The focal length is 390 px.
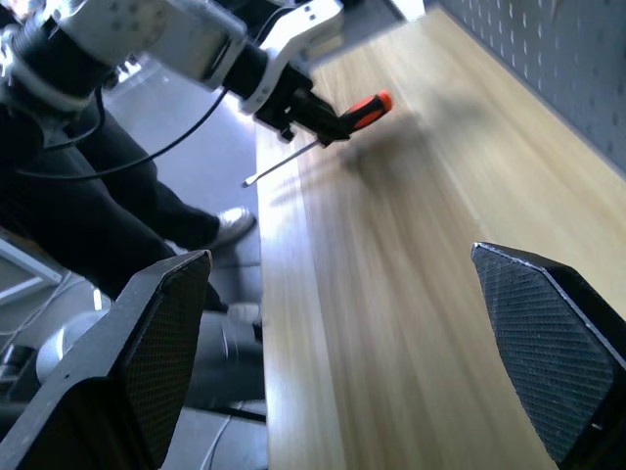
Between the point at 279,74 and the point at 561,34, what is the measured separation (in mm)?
219

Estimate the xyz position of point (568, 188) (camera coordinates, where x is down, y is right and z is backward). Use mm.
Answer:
(-34, 193, -282)

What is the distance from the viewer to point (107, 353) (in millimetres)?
59

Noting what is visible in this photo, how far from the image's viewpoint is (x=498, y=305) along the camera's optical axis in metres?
0.09

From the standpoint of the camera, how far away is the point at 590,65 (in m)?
0.26

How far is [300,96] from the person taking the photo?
0.35 m

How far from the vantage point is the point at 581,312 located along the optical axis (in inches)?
2.53

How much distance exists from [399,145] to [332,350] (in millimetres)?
215

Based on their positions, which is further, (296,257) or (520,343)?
(296,257)

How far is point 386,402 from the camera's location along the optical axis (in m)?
0.25

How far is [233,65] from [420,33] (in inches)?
12.01

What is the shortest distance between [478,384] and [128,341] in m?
0.23

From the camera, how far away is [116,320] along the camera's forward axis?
2.60 inches

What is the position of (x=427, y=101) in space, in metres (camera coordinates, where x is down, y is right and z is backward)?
(-0.141, 0.128, -0.409)

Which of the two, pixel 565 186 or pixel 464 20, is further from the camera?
pixel 464 20

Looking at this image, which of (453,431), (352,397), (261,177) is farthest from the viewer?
(261,177)

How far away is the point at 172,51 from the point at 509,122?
292 millimetres

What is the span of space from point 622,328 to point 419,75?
17.22 inches

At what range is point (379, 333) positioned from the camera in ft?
0.91

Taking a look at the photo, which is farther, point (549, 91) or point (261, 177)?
point (261, 177)

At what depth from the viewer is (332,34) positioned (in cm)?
32.6

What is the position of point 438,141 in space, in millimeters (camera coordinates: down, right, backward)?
(-88, 125, -367)

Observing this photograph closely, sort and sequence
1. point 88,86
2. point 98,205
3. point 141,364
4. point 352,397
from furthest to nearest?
point 98,205
point 88,86
point 352,397
point 141,364
